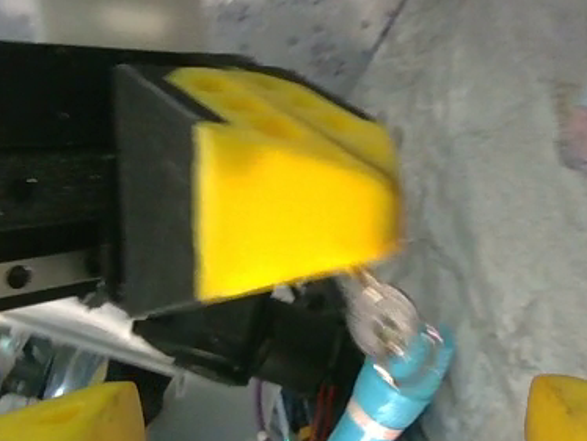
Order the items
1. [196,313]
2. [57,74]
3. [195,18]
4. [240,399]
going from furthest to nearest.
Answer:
[240,399], [196,313], [195,18], [57,74]

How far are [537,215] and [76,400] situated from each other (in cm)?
32.0

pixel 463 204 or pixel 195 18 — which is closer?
pixel 195 18

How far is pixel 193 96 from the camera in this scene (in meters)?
0.127

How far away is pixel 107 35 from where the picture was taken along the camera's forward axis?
161 millimetres

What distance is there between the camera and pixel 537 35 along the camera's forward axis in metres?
0.418

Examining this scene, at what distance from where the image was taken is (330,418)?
0.453m

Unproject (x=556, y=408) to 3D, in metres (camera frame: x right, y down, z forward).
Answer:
(0.035, 0.025, 0.082)

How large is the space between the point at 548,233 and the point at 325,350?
0.634 feet

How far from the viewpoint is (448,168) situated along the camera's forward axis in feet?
1.504

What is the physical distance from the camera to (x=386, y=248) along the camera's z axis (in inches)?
4.53

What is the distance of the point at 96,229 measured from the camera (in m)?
0.165

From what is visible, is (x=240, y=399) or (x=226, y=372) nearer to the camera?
(x=226, y=372)

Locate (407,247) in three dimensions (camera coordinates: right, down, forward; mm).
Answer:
(87, 20, 468)

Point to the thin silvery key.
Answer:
[380,314]

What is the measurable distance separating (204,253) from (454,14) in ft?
1.624

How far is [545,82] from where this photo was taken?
392 mm

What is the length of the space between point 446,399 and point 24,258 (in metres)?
0.281
